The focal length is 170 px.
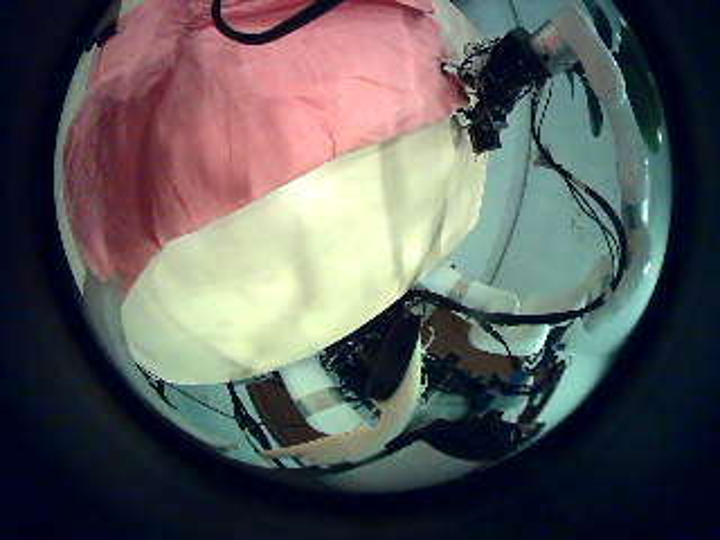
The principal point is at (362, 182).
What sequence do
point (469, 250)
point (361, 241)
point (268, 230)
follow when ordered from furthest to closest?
point (469, 250)
point (361, 241)
point (268, 230)

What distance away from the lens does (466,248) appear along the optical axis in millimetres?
1161

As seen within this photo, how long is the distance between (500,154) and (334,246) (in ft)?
3.622

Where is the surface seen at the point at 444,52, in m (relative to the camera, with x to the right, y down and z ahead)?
(0.172, -0.272, 0.279)

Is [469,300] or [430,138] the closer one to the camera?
[430,138]

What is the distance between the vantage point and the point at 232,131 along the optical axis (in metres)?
0.101

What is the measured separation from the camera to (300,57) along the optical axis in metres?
0.119

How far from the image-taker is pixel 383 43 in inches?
7.16

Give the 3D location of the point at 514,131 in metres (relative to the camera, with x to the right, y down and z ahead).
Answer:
(0.871, -0.292, 0.743)

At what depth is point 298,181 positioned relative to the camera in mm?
172

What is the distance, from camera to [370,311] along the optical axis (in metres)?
0.307

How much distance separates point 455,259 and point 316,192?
4.961 ft

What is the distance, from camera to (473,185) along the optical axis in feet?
1.667

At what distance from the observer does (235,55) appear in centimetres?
8.8

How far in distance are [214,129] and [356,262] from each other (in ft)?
0.802

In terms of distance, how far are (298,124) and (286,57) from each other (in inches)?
2.38

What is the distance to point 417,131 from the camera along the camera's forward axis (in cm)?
27.3

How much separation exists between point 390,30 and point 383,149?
17.6 cm

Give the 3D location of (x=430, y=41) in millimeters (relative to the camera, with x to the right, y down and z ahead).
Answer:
(128, -264, 246)

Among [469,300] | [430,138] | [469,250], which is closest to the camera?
[430,138]

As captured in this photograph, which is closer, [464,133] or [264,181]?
[264,181]

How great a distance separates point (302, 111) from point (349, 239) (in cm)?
17.5

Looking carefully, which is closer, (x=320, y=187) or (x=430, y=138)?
(x=320, y=187)
